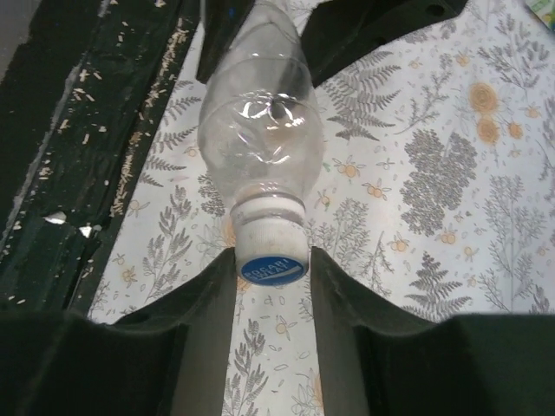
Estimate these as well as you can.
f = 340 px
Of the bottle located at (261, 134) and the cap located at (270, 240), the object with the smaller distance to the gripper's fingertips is the cap.
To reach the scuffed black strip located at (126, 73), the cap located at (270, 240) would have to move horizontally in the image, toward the left.
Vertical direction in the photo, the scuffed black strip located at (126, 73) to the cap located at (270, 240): down.
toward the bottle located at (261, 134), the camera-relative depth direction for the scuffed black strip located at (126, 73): closer
